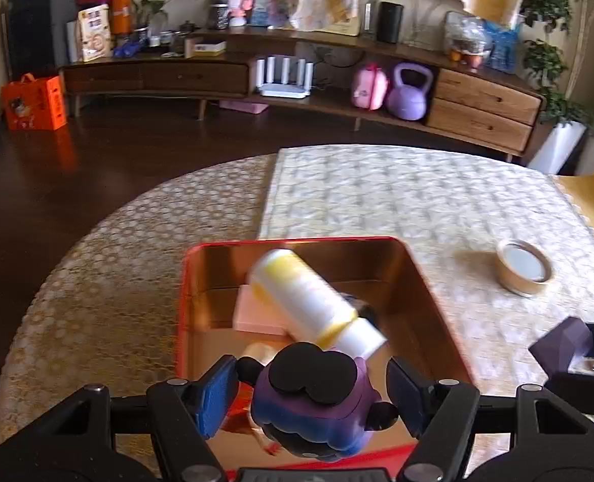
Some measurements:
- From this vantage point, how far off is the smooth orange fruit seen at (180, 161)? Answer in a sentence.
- I can't see the smooth orange fruit here.
